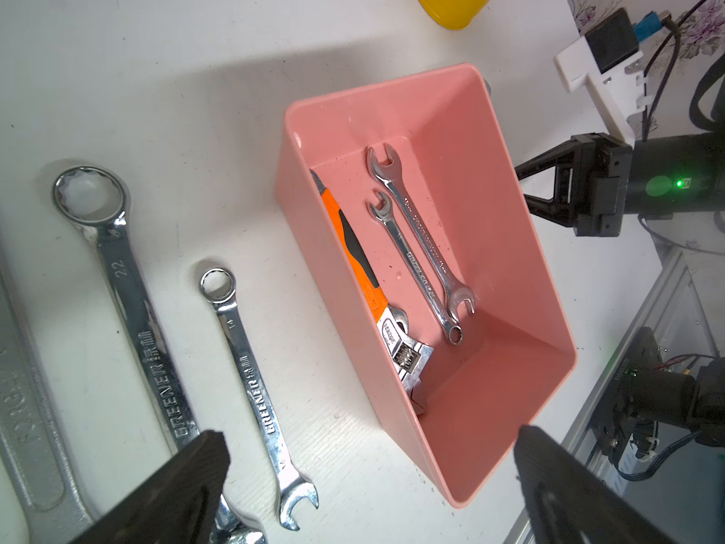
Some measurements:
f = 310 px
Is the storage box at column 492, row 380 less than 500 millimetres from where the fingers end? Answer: Yes.
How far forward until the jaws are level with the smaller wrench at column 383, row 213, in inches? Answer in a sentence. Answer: Ignoring sideways offset, the smaller wrench at column 383, row 213 is ahead of the fingertips along the tool axis by 7.7 inches.
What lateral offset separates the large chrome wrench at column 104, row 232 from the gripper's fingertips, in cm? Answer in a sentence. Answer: The left/right gap between the gripper fingers and the large chrome wrench at column 104, row 232 measures 15.4 centimetres to the left.
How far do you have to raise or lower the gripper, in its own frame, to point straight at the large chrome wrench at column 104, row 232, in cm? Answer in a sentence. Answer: The up/down offset of the large chrome wrench at column 104, row 232 from the tool axis, in the gripper's own frame, is 2.7 centimetres up.
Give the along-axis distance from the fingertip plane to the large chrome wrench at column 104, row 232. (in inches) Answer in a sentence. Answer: Depth-wise, along the approach, the large chrome wrench at column 104, row 232 lies in front of the fingers by 4.0 inches.
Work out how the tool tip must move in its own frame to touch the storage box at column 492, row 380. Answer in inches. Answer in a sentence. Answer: The TCP reaches the storage box at column 492, row 380 after a tool-frame translation of 4.0 inches to the right, 4.3 inches down and 5.2 inches forward.
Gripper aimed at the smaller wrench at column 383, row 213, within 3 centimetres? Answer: Yes.
